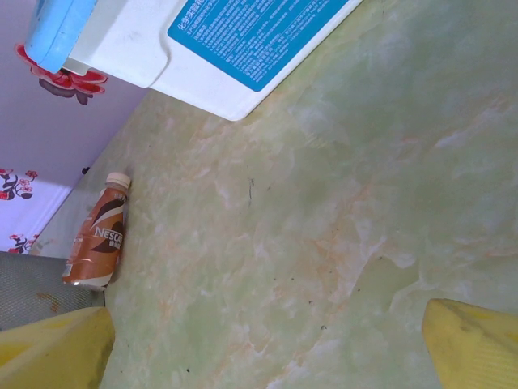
gripper aperture needed for the orange-brown bottle? Report lengths in centimeters. Return JSON.

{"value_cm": 5}

Next: overall length of the orange-brown bottle. Report lengths in centimeters. Return JSON.

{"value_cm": 16}

For my depth test, please say which of the orange-brown bottle and the blue sticker is the farther object. Return JSON.

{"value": "orange-brown bottle"}

